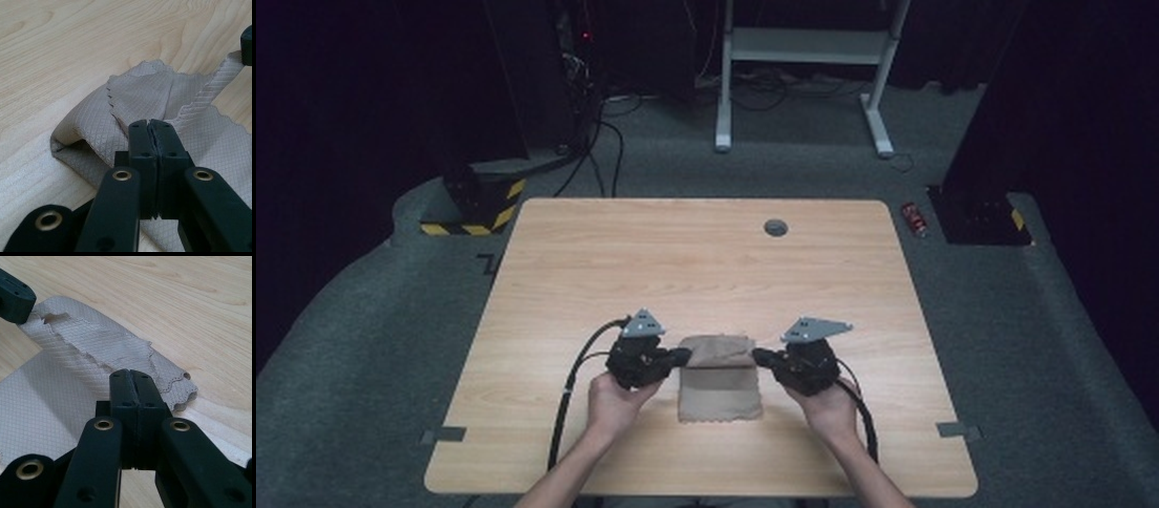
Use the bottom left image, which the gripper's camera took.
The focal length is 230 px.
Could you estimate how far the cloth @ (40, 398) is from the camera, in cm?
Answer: 18.6 centimetres
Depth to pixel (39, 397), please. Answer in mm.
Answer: 187 millimetres
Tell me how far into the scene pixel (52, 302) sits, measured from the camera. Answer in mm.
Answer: 162 millimetres
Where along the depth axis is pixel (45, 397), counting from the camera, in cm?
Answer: 18.7 centimetres
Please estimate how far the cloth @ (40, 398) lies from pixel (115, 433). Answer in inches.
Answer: 5.5 inches
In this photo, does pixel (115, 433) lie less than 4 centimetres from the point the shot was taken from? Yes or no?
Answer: no
